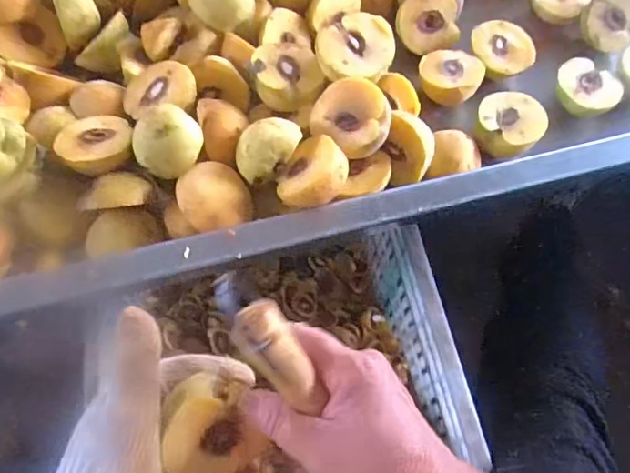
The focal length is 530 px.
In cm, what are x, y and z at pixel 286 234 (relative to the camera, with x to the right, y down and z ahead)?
(-2.1, -0.2, 38.3)

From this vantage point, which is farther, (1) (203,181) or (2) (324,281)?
(2) (324,281)

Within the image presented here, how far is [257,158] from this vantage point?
384 millimetres

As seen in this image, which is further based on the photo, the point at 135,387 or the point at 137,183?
the point at 137,183

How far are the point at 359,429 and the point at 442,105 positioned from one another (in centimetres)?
32.7

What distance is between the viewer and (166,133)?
14.92 inches

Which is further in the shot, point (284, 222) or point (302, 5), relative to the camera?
point (302, 5)

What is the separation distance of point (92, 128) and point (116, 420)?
0.244 meters

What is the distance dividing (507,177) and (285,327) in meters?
0.246

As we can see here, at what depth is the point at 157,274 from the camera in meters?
0.361

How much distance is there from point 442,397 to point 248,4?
41.6cm

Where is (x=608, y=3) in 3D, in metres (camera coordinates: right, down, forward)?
(0.285, -0.227, 0.516)

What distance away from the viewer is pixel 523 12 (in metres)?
0.579

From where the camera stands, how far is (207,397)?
27.2 cm

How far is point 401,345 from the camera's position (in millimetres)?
649

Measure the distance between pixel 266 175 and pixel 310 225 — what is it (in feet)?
0.163

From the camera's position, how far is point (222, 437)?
284 mm

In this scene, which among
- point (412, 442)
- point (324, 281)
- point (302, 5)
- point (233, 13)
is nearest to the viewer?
point (412, 442)

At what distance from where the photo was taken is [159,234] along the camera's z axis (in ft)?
1.354

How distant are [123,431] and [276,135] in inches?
8.67

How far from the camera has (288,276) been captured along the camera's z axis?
0.738 meters

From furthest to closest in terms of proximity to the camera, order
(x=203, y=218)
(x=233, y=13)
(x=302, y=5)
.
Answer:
1. (x=302, y=5)
2. (x=233, y=13)
3. (x=203, y=218)

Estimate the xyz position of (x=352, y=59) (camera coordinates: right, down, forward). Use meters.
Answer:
(0.030, -0.141, 0.423)
